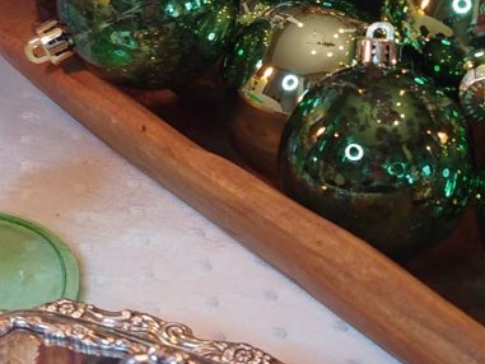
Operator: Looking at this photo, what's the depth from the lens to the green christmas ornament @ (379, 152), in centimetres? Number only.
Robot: 69.0
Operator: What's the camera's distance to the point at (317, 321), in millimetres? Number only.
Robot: 704
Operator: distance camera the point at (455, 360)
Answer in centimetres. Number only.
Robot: 63.7
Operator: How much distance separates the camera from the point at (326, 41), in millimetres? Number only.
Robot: 748
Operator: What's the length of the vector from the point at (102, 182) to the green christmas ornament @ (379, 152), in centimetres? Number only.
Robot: 13.4
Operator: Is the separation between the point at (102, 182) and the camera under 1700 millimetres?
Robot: yes
